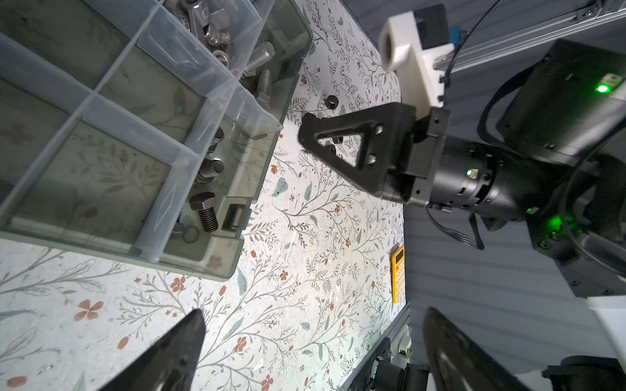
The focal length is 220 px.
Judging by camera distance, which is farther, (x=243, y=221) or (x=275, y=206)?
(x=275, y=206)

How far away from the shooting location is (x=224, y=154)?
240 mm

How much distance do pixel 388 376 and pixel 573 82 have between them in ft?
1.825

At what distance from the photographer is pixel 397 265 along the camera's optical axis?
0.634 m

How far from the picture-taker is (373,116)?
168 mm

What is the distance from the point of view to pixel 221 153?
237 millimetres

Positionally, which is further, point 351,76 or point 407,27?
point 351,76

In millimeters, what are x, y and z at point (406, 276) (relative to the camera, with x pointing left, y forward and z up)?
(-327, 773, -267)

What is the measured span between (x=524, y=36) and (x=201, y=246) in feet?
2.825

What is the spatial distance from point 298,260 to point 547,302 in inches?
26.67

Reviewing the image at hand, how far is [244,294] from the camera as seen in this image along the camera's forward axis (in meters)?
0.257

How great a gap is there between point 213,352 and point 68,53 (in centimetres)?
26.2

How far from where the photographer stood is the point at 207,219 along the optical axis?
0.209 meters

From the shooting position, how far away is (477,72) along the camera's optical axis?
25.57 inches

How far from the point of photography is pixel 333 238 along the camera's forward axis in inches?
15.96

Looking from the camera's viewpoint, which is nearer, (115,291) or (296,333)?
(115,291)

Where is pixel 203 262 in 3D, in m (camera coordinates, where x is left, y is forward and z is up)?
(0.109, 0.218, -0.062)
